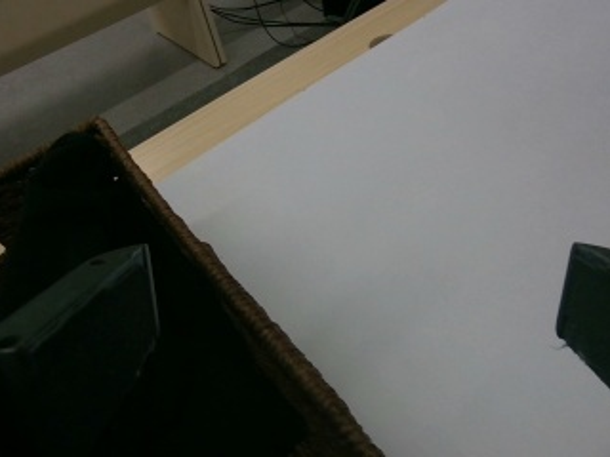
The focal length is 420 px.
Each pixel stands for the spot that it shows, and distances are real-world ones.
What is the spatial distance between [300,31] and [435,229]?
1779mm

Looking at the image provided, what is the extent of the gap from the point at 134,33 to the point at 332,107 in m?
2.062

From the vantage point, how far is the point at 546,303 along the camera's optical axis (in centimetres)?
26.9

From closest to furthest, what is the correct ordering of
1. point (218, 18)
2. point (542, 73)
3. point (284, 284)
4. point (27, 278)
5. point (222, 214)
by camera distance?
point (27, 278) < point (284, 284) < point (222, 214) < point (542, 73) < point (218, 18)

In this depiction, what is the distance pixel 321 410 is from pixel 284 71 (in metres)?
0.460

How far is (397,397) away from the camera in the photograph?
0.249 metres

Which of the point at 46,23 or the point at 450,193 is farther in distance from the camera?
the point at 46,23

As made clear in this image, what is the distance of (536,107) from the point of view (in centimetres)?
38.8

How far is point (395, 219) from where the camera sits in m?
0.331

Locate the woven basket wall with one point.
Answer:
[235, 309]

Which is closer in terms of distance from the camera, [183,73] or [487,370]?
[487,370]

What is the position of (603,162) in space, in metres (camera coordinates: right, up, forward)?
(0.252, 0.056, 0.335)

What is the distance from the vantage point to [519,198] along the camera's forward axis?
1.068 ft

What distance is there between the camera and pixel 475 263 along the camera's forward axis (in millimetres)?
296

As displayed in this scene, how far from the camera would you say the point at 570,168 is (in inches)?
13.25

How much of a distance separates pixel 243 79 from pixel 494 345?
1.632 metres

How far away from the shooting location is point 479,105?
15.78 inches

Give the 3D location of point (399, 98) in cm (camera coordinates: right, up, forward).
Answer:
(9.9, 13.6, 42.6)
